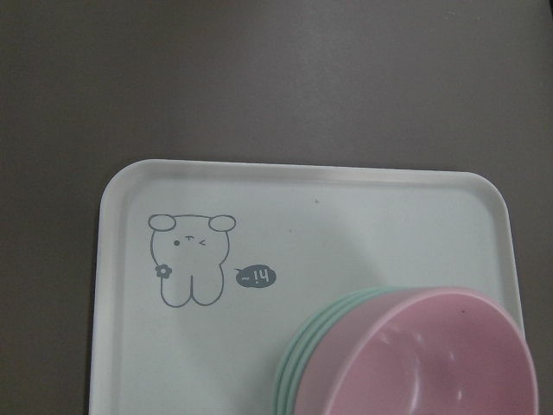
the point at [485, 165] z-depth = 339 millimeters
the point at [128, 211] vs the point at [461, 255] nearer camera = the point at [128, 211]
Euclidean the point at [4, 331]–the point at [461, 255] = 323 millimeters
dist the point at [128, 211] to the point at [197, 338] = 97 millimeters
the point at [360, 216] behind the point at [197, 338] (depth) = 40 millimeters
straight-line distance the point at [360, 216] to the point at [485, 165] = 124 millimeters
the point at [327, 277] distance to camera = 292 millimeters
